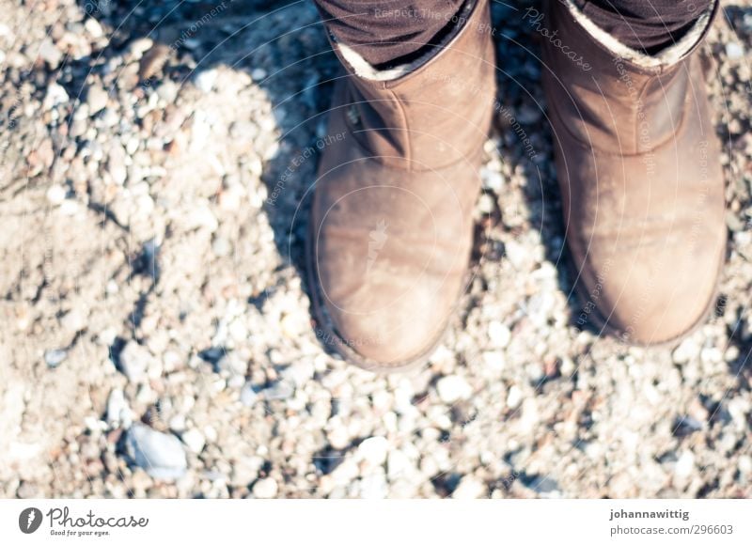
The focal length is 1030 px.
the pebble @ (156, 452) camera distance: 69 centimeters
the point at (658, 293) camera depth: 65 centimeters
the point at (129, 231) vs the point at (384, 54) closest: the point at (384, 54)
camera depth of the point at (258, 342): 69 centimeters
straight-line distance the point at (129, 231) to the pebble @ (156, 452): 15 centimeters
